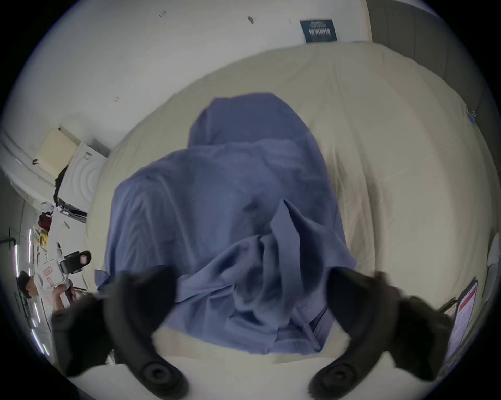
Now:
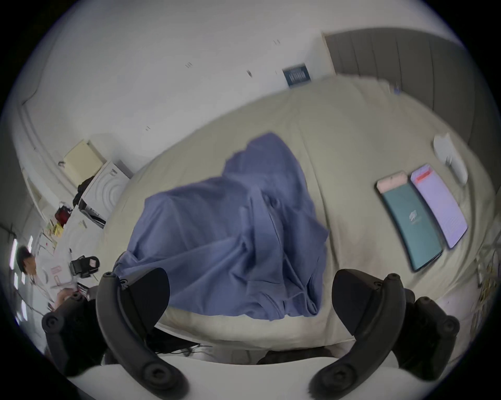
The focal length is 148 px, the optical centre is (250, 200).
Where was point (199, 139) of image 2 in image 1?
[172, 114]
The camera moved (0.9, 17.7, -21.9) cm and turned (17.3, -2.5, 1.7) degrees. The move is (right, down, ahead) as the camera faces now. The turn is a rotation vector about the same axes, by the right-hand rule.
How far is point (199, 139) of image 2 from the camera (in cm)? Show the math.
Match in image 1: (172, 114)
Lens distortion: too large to triangulate
Depth by eye ≈ 75.9 cm
